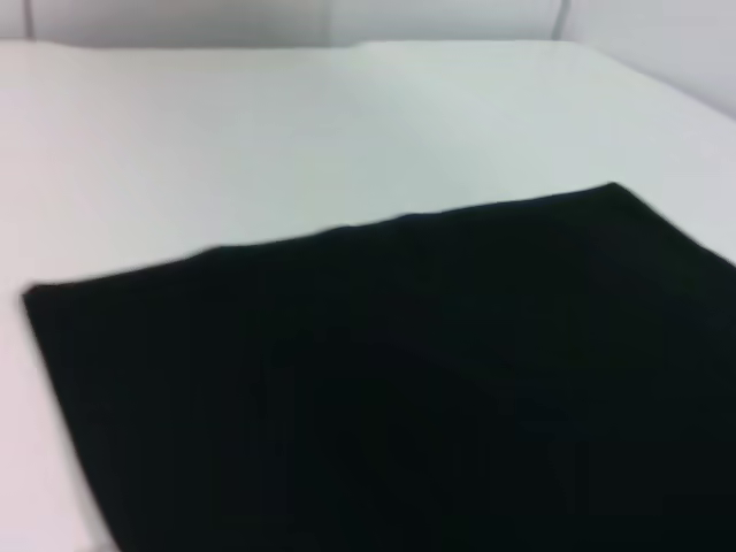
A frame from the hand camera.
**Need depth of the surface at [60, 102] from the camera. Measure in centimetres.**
59.7 centimetres

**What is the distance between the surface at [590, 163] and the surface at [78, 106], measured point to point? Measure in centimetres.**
47.4 centimetres

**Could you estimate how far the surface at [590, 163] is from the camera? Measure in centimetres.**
69.1 centimetres

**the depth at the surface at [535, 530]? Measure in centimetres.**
32.7 centimetres

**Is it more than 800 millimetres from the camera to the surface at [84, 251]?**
No

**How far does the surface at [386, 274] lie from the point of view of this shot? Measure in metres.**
0.477 metres

